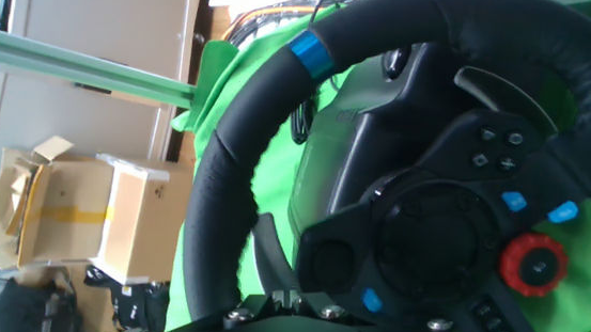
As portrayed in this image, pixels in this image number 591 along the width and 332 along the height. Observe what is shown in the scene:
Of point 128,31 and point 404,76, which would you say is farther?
point 128,31

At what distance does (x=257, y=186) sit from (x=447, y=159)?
0.36 metres

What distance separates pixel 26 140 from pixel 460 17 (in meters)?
1.85

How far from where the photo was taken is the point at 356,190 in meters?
0.32

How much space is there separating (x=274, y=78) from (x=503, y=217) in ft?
0.48

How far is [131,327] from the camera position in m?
2.10

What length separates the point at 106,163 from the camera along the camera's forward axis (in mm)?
1805

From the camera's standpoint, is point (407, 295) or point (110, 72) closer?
point (407, 295)

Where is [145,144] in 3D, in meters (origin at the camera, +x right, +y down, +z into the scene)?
(-0.650, -0.093, 2.099)

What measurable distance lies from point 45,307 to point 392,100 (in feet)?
7.98

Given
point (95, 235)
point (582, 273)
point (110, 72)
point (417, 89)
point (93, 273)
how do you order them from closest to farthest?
point (417, 89) < point (582, 273) < point (110, 72) < point (95, 235) < point (93, 273)

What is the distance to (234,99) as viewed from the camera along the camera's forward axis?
241 mm

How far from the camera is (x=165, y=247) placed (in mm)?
1755

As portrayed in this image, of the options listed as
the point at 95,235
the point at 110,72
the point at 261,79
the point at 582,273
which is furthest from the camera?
the point at 95,235

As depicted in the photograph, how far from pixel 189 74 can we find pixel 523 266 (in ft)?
6.51

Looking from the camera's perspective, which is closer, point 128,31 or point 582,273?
point 582,273

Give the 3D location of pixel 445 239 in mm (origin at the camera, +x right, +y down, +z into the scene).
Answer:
(82, 41, 266)

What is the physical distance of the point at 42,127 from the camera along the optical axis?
1785mm

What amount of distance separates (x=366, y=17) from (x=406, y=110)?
10.0 cm

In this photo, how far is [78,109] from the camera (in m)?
1.87

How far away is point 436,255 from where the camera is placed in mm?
268

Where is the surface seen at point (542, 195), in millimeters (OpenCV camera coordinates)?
(134, 16, 263)

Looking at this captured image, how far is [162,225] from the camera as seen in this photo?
173.5 cm
